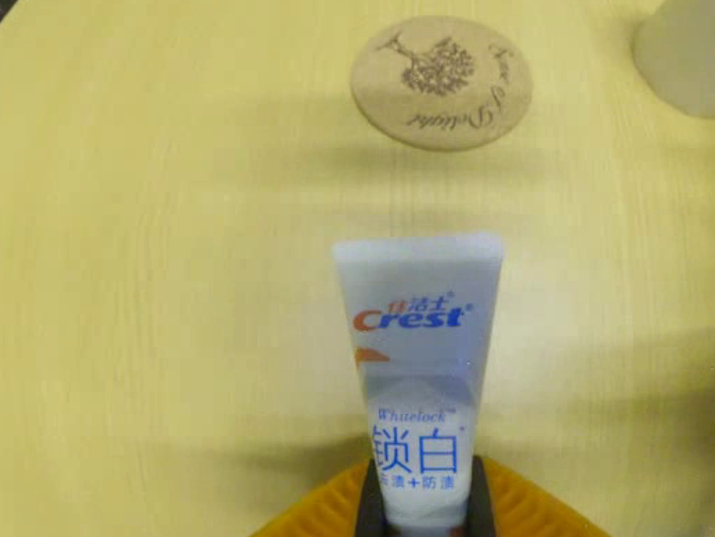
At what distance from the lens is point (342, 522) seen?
0.098 m

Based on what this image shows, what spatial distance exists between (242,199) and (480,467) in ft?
0.577

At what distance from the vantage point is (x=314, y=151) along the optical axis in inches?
8.62

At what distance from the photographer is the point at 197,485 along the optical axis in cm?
19.7

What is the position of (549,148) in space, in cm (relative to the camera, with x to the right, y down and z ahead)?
(9.8, -7.2, 20.7)

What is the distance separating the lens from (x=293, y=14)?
229mm

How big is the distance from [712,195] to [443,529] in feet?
0.807

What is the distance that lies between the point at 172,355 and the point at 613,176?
25.4 centimetres

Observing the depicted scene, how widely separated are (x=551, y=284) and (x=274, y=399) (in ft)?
0.484

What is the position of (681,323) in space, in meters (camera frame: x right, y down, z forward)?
(0.170, 0.033, 0.187)

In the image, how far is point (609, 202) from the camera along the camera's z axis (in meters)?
0.200

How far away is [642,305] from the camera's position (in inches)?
7.52

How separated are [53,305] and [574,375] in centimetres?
29.1

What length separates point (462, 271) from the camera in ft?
0.292

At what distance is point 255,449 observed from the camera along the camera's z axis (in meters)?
0.198

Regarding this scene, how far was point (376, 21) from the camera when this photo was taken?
224 mm

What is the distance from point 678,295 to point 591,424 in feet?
0.300

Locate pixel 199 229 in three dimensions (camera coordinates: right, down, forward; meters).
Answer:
(-0.082, -0.023, 0.219)
